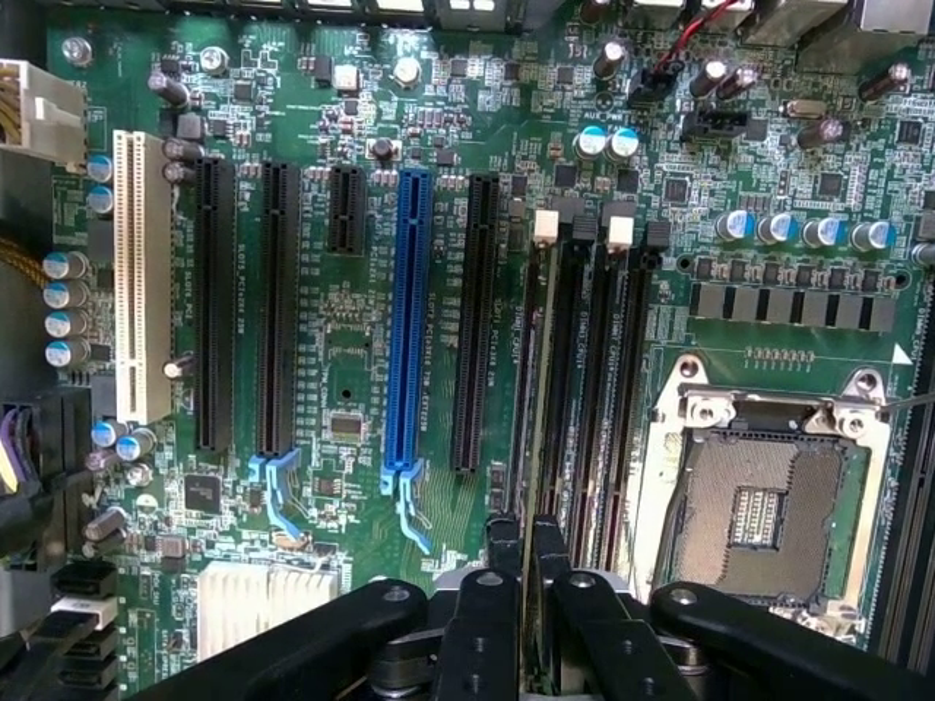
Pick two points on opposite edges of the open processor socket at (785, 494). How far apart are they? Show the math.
Real size ≈ 8.0 cm
Edge pixels: (632, 476), (877, 506)
Size in pixels = sqrt((877 - 632)^2 + (506 - 476)^2) = 247 px
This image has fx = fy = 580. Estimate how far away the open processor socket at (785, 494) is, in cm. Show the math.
Distance from the camera = focal length * real size / size in pixels = 580 * 8.0 / 247 = 18.8 cm
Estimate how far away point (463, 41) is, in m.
0.168
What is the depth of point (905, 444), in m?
0.181
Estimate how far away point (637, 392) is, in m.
0.178
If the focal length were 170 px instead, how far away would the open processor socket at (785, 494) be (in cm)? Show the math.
Distance from the camera = focal length * real size / size in pixels = 170 * 8.0 / 247 = 5.5 cm
